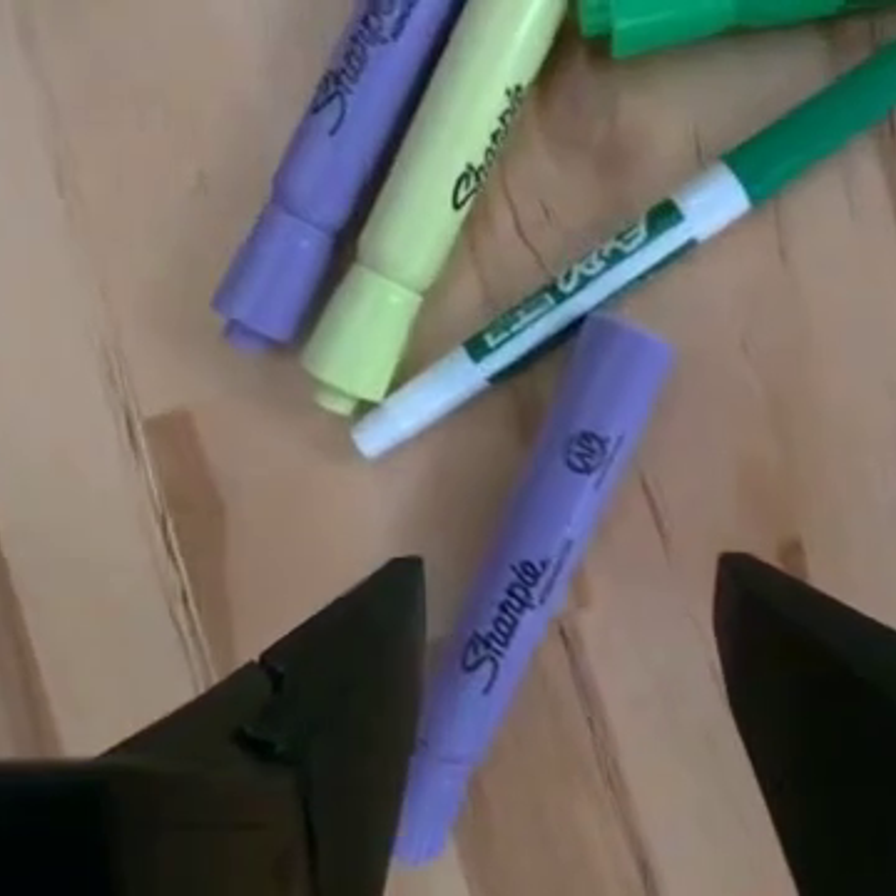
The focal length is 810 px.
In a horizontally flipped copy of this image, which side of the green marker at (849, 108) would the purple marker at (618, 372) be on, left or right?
Right
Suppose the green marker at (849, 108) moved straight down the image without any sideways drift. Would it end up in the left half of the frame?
No
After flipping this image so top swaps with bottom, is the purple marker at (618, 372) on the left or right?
Right
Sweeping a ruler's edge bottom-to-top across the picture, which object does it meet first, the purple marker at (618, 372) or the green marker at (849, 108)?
The purple marker
